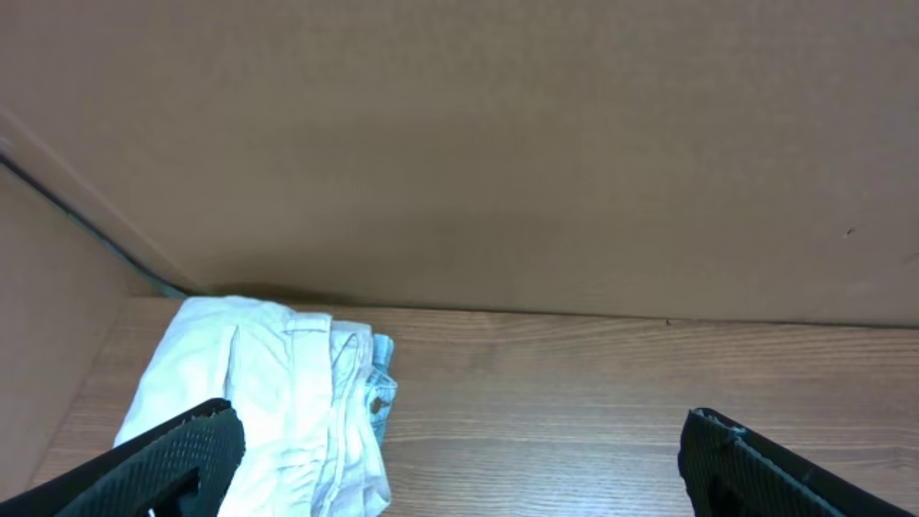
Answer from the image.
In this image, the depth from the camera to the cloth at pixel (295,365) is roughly 48.2 centimeters.
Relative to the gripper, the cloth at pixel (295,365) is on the left.
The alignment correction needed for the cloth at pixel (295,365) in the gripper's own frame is 17.3 centimeters left and 23.8 centimeters down.
